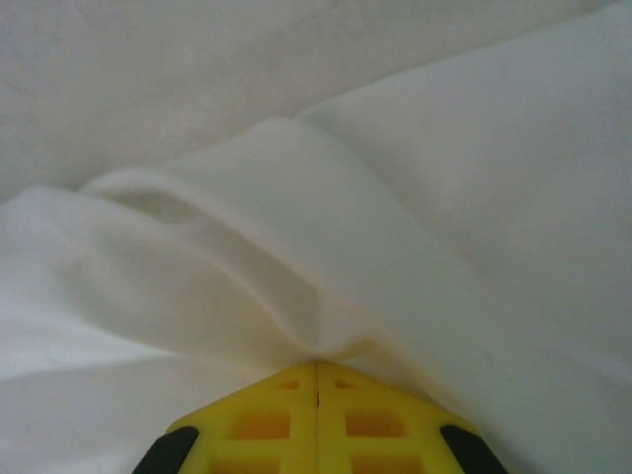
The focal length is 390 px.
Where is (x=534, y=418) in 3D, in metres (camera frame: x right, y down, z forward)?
(0.049, 0.039, 0.084)

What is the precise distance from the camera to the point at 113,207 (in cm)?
9.0

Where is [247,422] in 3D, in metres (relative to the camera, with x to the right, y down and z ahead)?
(-0.012, 0.034, 0.071)

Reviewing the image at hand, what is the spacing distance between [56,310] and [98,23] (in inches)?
2.74

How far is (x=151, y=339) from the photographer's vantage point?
0.10 m

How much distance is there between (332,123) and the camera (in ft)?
0.26

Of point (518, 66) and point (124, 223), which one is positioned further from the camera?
point (124, 223)

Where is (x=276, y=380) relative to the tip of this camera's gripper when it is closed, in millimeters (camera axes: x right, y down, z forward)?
(-9, -5, -12)

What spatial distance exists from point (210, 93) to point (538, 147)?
0.07 m

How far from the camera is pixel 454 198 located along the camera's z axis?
0.08 m

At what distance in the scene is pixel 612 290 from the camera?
7.6 centimetres

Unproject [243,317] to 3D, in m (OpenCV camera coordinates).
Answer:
(-0.016, 0.019, 0.092)

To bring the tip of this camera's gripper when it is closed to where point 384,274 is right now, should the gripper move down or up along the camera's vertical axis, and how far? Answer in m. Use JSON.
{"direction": "up", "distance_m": 0.028}

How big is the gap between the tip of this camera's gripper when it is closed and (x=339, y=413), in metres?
0.03

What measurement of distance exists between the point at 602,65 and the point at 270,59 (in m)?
0.06

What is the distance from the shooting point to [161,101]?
3.32 inches

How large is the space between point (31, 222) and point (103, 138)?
1.17 inches

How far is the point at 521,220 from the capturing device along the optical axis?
0.08m

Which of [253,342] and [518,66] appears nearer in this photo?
[518,66]

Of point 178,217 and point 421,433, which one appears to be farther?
point 178,217

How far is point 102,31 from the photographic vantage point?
8.3 centimetres

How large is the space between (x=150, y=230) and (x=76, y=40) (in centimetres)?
4.5

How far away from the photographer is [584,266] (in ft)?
0.25

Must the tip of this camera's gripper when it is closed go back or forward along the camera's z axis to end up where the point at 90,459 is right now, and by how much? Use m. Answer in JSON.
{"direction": "forward", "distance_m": 0.021}

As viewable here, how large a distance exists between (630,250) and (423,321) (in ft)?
0.14
